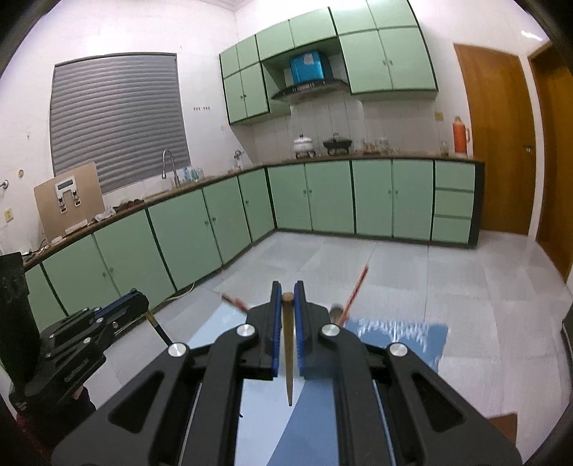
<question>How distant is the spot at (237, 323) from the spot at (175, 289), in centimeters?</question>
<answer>About 124.4 centimeters.</answer>
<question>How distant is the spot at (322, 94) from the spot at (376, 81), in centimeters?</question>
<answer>About 76.4 centimeters.</answer>
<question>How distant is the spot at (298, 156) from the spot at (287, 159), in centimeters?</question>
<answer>About 21.6 centimeters.</answer>
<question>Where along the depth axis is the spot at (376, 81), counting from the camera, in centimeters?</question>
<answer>About 142.6 centimeters.</answer>
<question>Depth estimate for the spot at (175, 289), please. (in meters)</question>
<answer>About 1.523 meters.</answer>
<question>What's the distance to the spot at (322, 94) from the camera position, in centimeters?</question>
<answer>About 204.8 centimeters.</answer>
